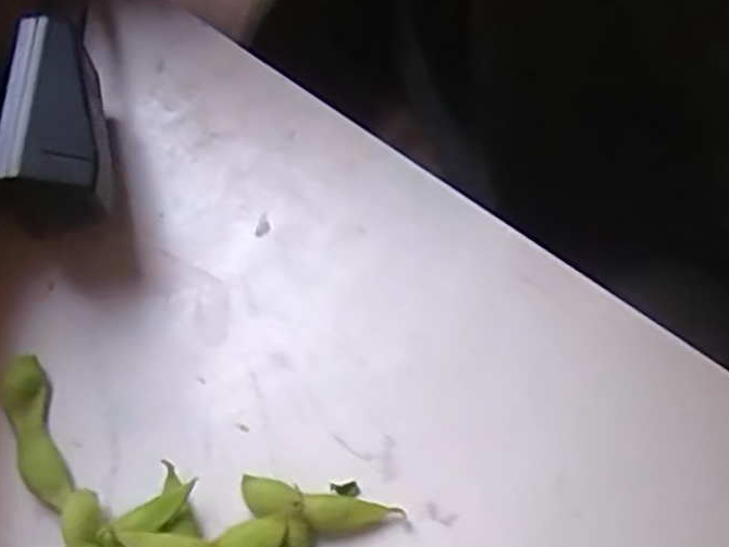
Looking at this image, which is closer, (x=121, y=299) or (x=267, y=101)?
(x=121, y=299)

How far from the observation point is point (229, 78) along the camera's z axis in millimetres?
294

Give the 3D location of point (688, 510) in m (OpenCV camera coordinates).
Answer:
(0.094, 0.069, 0.221)

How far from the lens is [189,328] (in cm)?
25.5

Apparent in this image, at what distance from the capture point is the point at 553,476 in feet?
0.74

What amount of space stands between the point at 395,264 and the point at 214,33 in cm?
12.4

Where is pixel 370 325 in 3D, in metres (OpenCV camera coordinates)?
(0.002, 0.017, 0.252)

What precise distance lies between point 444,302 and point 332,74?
234 millimetres

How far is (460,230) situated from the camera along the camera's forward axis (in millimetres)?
264

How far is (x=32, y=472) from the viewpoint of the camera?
0.23 metres

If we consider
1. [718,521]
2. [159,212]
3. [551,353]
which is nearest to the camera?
[718,521]

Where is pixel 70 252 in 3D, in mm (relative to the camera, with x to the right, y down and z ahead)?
(-102, -7, 267)

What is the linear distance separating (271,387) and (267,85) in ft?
0.39

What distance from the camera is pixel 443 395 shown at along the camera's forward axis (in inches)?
9.49

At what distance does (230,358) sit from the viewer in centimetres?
25.0

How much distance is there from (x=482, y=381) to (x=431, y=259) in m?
0.04

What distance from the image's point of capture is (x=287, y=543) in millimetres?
215

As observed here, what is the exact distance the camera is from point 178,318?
25.7cm

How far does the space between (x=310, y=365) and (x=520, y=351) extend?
2.66 inches

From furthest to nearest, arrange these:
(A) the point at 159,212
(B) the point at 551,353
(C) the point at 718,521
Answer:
(A) the point at 159,212
(B) the point at 551,353
(C) the point at 718,521

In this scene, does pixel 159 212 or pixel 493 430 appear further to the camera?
pixel 159 212

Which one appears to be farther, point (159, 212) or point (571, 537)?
point (159, 212)
